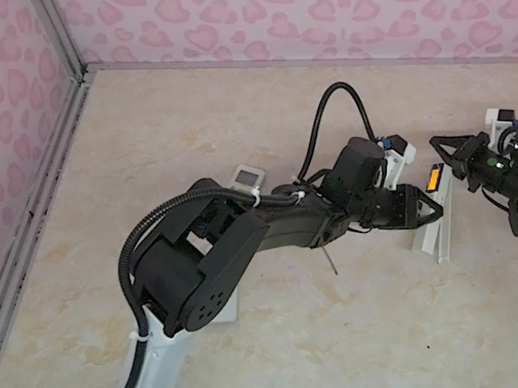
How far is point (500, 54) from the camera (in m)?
1.262
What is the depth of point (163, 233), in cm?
56.3
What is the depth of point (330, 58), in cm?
125.9
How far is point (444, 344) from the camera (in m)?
0.852
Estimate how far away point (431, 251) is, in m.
0.891
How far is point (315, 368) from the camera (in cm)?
83.3
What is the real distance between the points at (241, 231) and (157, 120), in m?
0.649
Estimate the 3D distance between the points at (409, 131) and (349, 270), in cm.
32.0
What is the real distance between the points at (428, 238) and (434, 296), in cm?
9.6
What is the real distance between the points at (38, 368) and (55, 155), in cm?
42.1
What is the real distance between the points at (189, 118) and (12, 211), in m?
0.361
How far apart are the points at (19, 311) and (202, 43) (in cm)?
61.4
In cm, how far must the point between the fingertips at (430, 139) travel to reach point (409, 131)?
12.6
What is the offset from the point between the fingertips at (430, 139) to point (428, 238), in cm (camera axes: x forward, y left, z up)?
-10.0, 2.4, -15.3
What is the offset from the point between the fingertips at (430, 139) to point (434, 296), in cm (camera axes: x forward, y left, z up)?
-9.2, 1.3, -24.7
